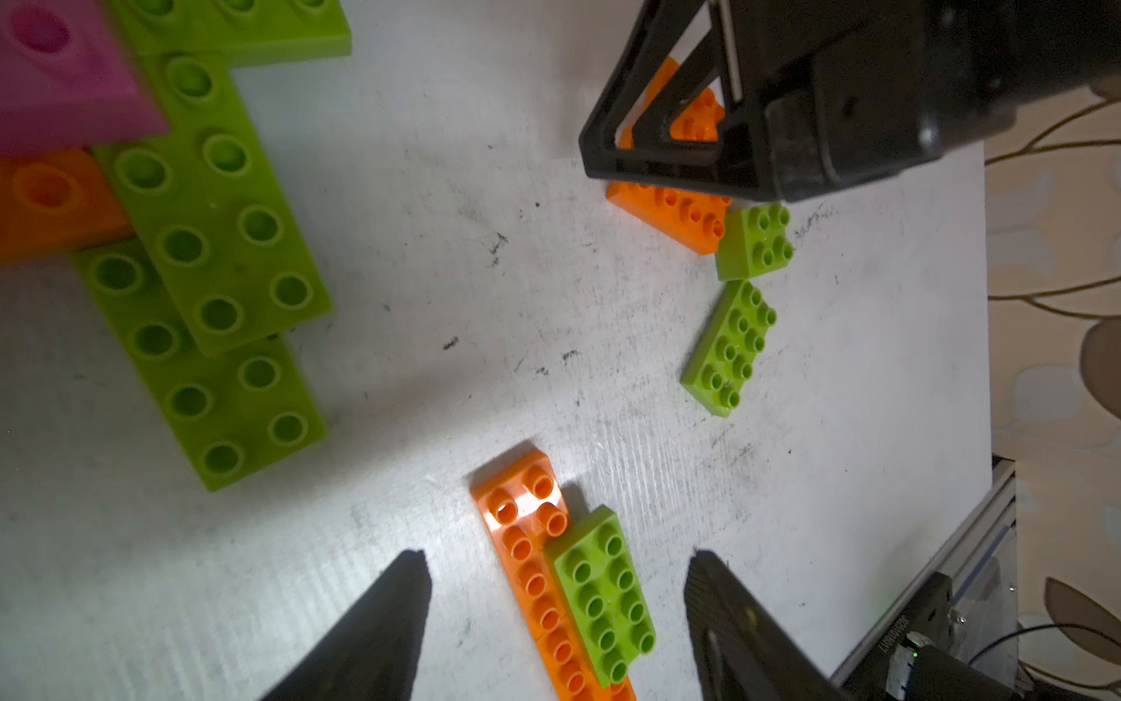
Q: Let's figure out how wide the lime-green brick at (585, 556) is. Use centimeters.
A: 3.0 cm
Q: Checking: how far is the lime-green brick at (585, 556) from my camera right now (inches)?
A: 6.1 in
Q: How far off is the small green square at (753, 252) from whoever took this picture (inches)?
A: 7.5 in
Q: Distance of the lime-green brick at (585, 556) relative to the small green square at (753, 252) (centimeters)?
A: 15.2 cm
